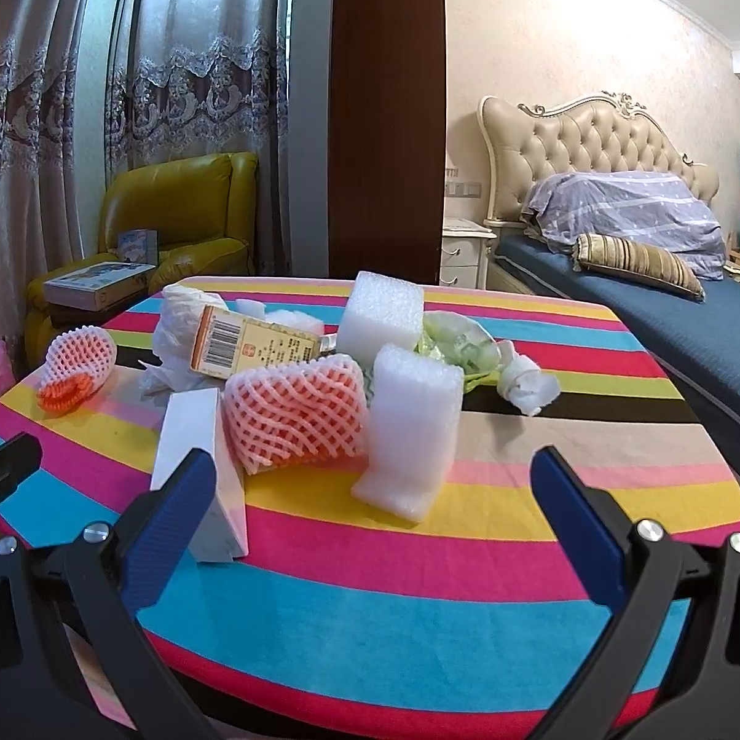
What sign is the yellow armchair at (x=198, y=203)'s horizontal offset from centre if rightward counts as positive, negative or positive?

negative

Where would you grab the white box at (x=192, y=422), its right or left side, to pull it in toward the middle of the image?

right

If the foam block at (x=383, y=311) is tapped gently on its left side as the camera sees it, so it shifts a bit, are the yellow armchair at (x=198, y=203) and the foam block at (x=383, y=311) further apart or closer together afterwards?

further apart

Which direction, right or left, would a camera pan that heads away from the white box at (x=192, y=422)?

right

